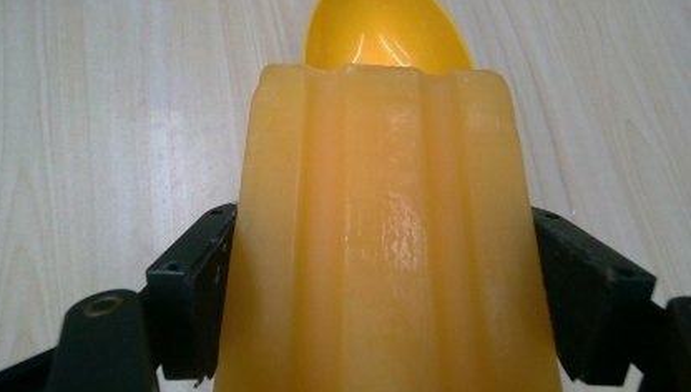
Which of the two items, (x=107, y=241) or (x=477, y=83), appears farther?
(x=107, y=241)

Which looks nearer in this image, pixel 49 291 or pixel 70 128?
pixel 49 291

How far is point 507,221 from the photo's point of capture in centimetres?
7.9

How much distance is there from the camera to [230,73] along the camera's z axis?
0.718ft

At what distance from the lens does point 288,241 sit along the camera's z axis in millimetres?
77

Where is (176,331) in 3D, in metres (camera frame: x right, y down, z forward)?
(-0.030, 0.024, 0.064)

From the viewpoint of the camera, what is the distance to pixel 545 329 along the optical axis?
0.244 feet

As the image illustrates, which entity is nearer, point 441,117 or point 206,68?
point 441,117

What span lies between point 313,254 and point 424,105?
44mm

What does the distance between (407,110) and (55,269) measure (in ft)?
0.679

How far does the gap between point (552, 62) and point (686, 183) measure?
0.350 feet

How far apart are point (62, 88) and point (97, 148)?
0.150ft

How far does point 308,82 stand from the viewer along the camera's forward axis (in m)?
0.088

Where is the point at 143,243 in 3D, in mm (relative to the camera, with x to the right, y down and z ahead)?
(-110, 26, 194)

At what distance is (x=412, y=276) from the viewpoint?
7.5 centimetres

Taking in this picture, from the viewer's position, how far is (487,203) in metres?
0.080

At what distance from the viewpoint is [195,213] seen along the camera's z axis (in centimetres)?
19.9

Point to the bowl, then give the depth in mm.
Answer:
(387, 35), 176 mm
